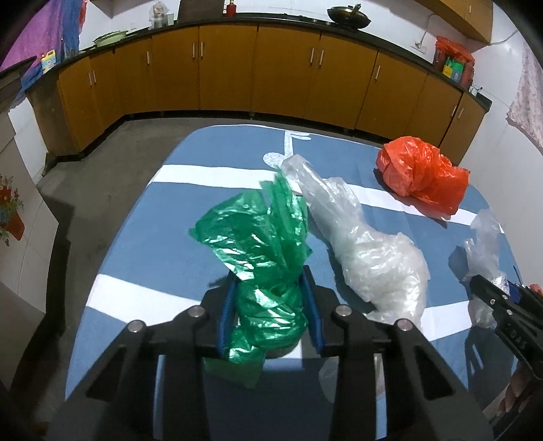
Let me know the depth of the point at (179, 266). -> 131mm.
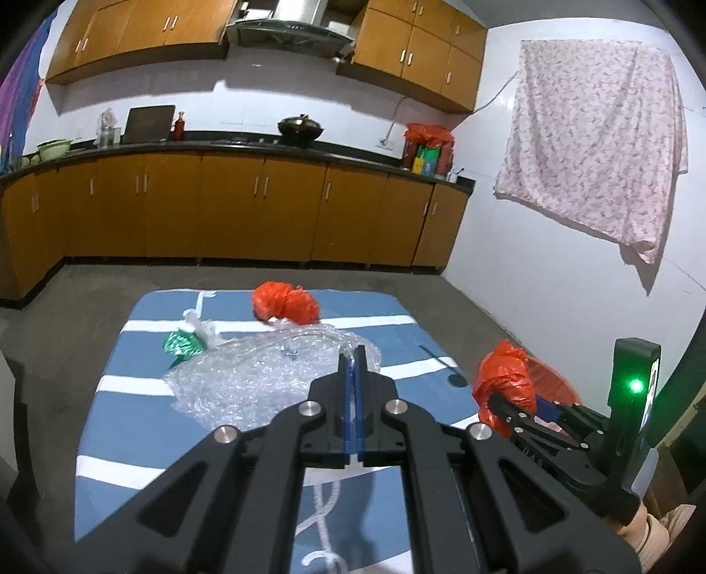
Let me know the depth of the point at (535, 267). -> 1404mm.
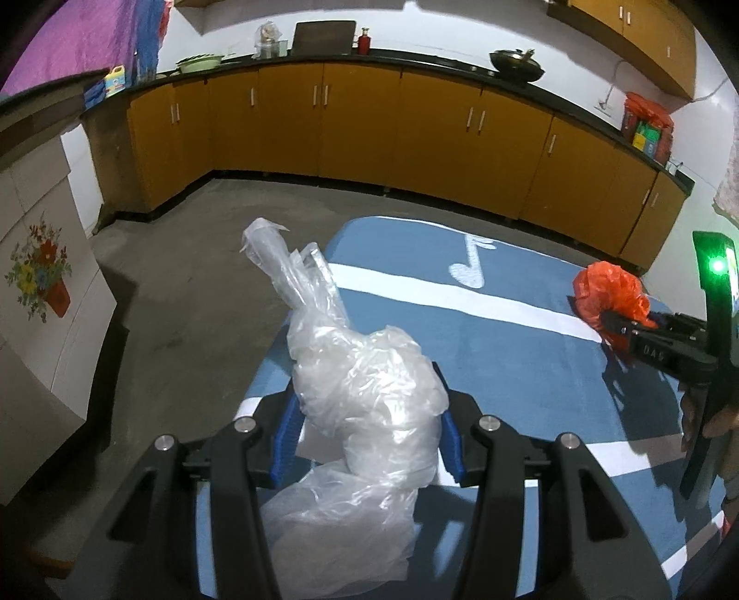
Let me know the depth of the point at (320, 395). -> 92mm.
